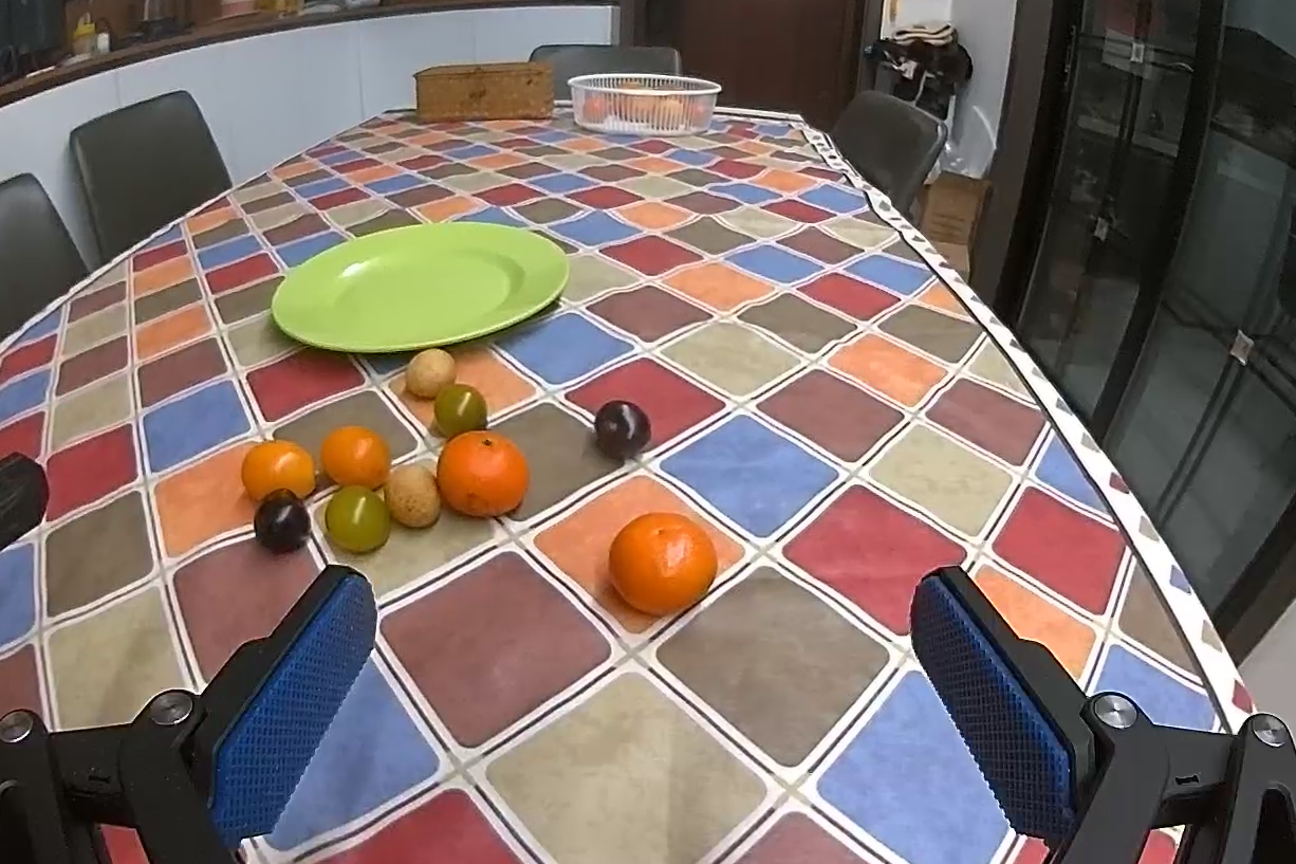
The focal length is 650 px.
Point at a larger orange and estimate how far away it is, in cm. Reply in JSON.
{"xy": [661, 555], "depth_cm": 22.6}
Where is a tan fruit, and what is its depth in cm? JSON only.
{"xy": [413, 498], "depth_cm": 25.7}
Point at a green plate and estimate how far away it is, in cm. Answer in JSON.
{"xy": [408, 289], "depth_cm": 45.9}
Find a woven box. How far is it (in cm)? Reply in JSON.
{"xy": [507, 88], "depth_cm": 106.5}
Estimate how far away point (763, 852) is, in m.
0.156
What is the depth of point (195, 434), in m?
0.309
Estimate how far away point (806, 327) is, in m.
0.443
